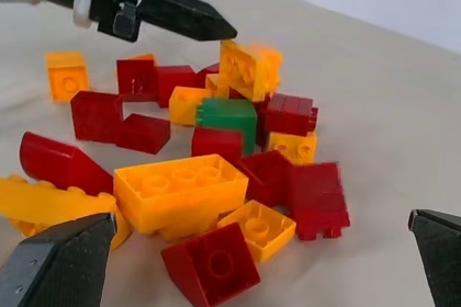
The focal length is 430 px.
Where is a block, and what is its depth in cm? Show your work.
Position in the image: (211, 268)
Opposite edges: (199, 237), (224, 301)
Size in the image = √((224 − 199)² + (301 − 237)²) = 69 px
Real size ≈ 2.8 cm
Distance from the camera = focal length × real size ÷ size in the image = 430 × 2.8 ÷ 69 = 17.4 cm
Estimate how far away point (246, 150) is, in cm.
29.0
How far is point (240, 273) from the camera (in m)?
0.181
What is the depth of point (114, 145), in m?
0.298
